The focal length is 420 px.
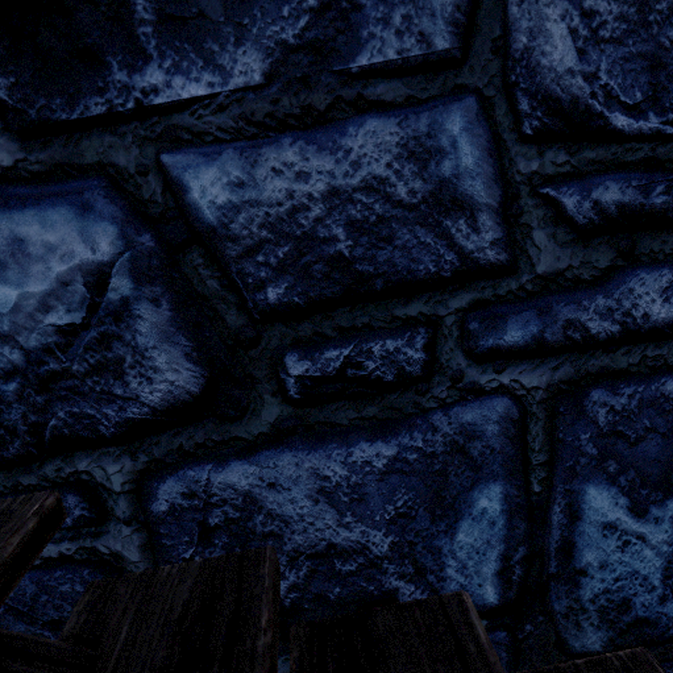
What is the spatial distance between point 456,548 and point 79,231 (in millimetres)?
1110

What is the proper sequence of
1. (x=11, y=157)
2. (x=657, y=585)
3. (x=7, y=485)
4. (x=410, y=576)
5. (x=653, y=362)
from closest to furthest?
(x=11, y=157) < (x=7, y=485) < (x=653, y=362) < (x=410, y=576) < (x=657, y=585)

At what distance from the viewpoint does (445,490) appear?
104 cm

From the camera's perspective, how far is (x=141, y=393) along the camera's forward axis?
0.89 m

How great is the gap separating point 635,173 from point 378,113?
54 centimetres

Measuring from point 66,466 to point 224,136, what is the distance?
786mm

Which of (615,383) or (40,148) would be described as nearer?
(40,148)

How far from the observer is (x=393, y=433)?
3.22ft

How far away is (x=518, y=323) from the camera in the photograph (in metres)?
0.94

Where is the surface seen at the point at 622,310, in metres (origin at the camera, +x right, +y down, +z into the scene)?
(0.62, -0.06, 0.95)

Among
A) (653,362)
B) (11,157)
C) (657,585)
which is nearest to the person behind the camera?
(11,157)

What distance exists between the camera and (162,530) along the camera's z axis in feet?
3.25

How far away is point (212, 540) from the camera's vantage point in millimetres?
1012

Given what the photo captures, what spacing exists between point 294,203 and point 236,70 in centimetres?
26

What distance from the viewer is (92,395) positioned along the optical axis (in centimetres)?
88

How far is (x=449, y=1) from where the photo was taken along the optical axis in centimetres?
74

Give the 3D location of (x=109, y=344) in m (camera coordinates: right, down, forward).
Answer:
(-0.47, 0.01, 0.86)

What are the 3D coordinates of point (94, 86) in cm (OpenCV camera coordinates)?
(-45, -46, 72)

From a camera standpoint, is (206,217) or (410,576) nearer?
(206,217)

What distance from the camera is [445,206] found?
2.79 ft

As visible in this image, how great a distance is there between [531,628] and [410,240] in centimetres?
105

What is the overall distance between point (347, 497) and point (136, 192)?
80 cm
